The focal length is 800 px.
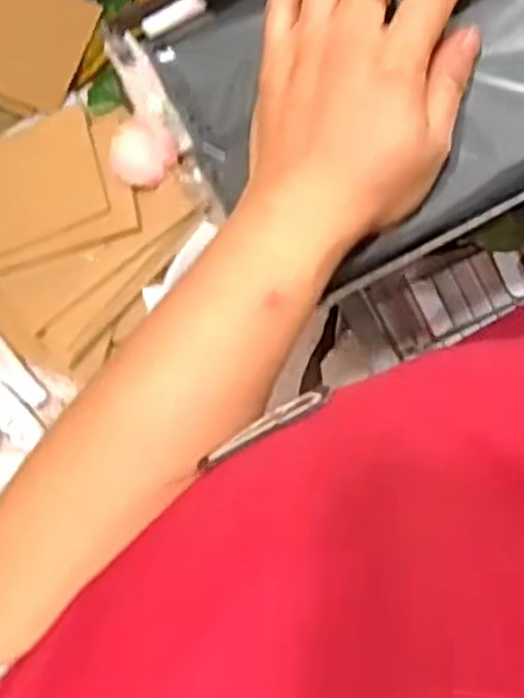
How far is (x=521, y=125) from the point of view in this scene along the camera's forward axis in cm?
34.6

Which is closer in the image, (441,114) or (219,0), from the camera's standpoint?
(441,114)

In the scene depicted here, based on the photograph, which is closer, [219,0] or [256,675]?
[256,675]

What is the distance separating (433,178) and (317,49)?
72 millimetres

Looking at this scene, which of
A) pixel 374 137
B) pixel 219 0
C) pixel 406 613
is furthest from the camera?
pixel 219 0

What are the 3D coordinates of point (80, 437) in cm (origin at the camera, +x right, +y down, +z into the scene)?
(-6.7, 3.2, 31.9)

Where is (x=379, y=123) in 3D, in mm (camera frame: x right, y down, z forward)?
(47, -90, 307)

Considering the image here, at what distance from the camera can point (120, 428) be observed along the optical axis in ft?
1.03

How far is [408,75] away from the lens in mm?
300

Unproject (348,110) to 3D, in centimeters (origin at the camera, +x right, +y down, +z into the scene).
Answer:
(3.5, -9.6, 30.8)

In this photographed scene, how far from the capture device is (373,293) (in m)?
0.52

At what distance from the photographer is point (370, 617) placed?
14.9 centimetres

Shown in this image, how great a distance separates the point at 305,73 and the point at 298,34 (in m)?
0.02

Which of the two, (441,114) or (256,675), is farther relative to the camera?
(441,114)

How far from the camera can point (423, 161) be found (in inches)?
12.50

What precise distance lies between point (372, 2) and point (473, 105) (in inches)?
2.94

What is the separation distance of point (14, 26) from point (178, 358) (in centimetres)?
33.2

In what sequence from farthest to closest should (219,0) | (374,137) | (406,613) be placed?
(219,0) > (374,137) > (406,613)

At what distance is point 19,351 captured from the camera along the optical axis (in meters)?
0.57

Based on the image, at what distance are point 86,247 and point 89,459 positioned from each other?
25.4 cm

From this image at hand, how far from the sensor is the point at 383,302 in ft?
1.71

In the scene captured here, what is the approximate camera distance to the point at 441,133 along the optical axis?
320 millimetres

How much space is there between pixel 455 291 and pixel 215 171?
0.613ft
